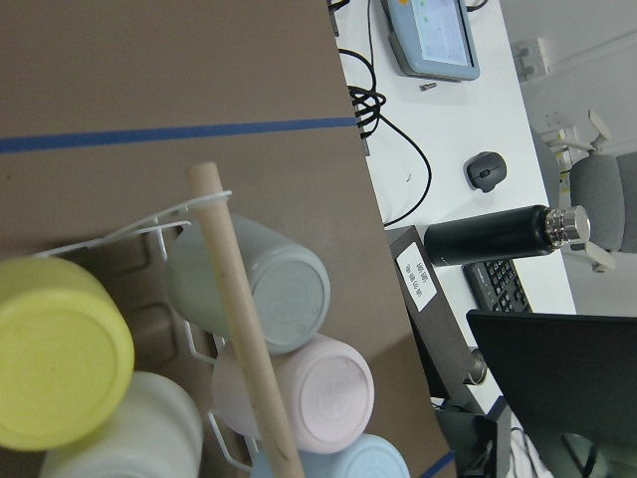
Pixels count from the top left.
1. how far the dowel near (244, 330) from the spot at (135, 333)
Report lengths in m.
roughly 0.170 metres
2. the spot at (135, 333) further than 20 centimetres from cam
yep
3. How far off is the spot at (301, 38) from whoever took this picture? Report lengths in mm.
roughly 482 millimetres
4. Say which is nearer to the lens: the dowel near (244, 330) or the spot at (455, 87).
the dowel near (244, 330)
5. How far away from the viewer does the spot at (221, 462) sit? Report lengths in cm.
roughly 35.8 centimetres
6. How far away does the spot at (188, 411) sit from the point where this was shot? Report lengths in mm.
roughly 238 millimetres
